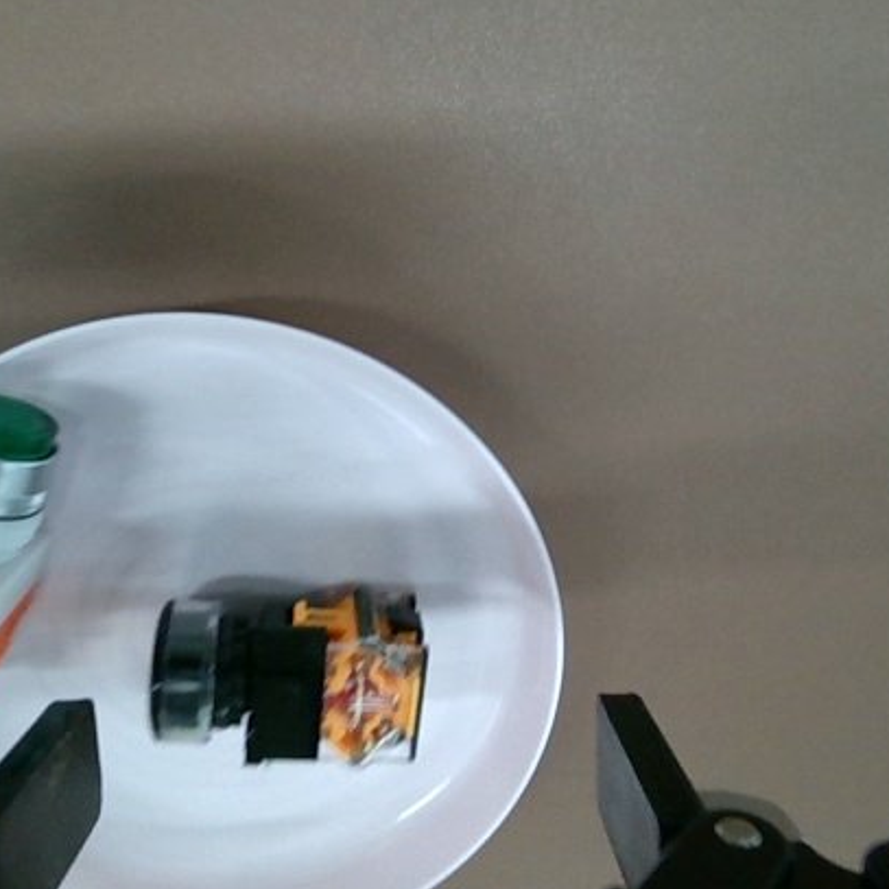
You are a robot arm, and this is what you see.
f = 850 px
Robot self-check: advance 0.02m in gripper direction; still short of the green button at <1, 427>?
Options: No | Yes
Yes
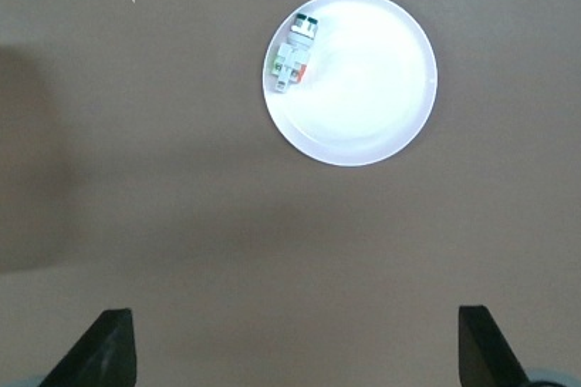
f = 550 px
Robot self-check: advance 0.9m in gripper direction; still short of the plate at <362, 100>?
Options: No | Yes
No
